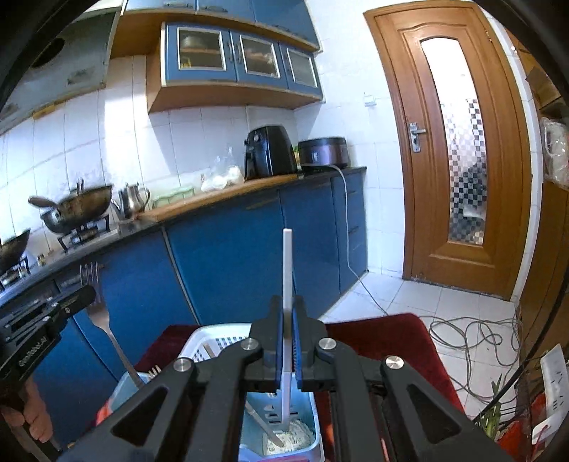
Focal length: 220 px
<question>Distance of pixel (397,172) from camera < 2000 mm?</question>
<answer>yep</answer>
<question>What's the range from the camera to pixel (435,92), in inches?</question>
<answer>Maybe 30.6 in.</answer>
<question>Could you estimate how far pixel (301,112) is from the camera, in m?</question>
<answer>Maybe 1.462 m.</answer>
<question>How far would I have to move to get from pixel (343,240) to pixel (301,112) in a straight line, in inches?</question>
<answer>The distance is about 41.5 in.</answer>
